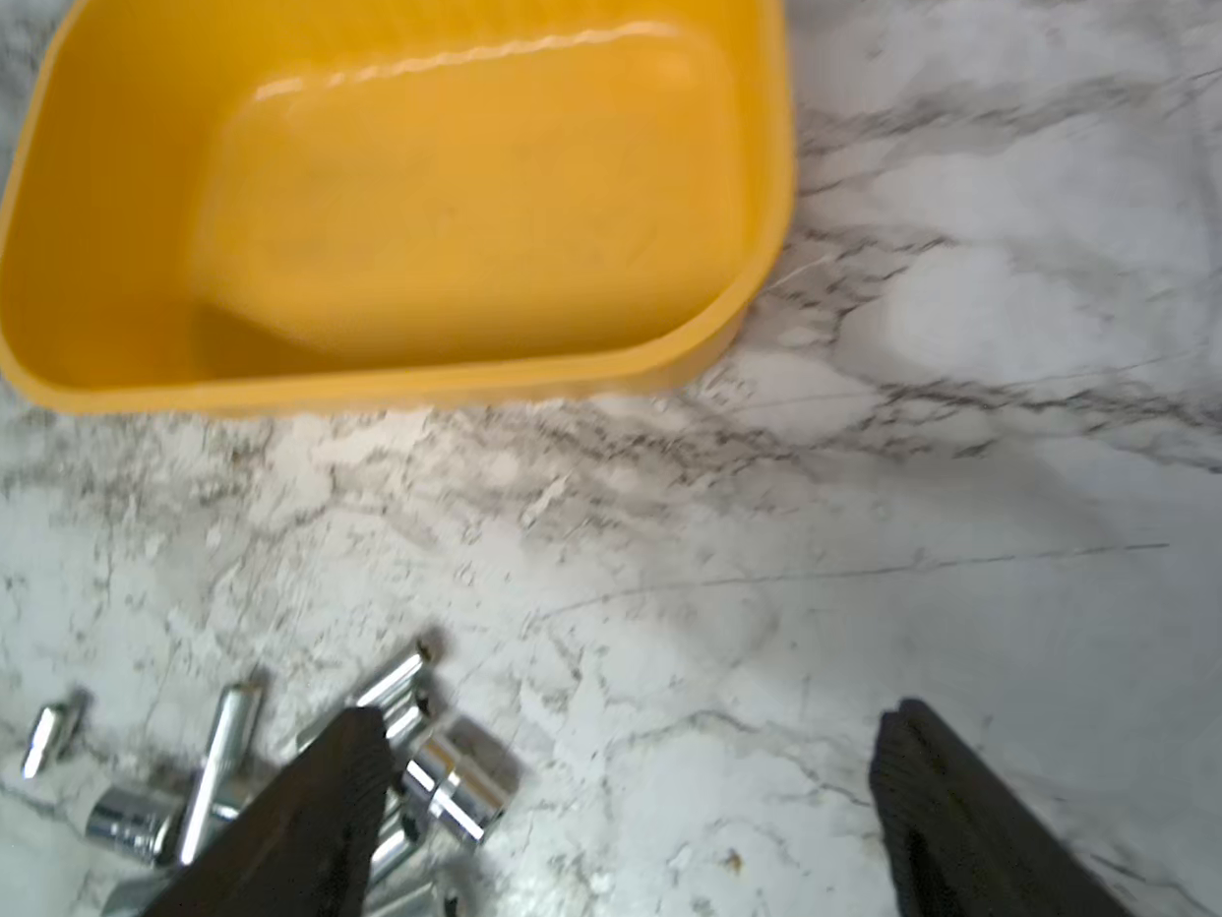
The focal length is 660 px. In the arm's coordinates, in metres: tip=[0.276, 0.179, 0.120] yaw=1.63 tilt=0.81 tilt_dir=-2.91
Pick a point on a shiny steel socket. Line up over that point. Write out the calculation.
Shiny steel socket: at (457, 792)
Where the gripper would land: (703, 684)
Gap right in the image ≈ -0.076 m
Gap up in the image ≈ -0.031 m
Image right, in the arm's axes = (cos(yaw), sin(yaw)) = (cos(1.63), sin(1.63)) = (-0.059, 0.998)
Image up, in the arm's axes = (-sin(yaw), cos(yaw)) = (-0.998, -0.059)
Move = gap right × image right + gap up × image up = -0.076 × (-0.059, 0.998) + (-0.031) × (-0.998, -0.059) = (0.035, -0.074) m
Target = tip + move = (0.276, 0.179) + (0.035, -0.074) = (0.311, 0.105) m
Length of the move = √(0.035² + (-0.074)²) = 0.082 m
Already lined up (within 0.02 m)? 0.082 ≥ 0.02, so no
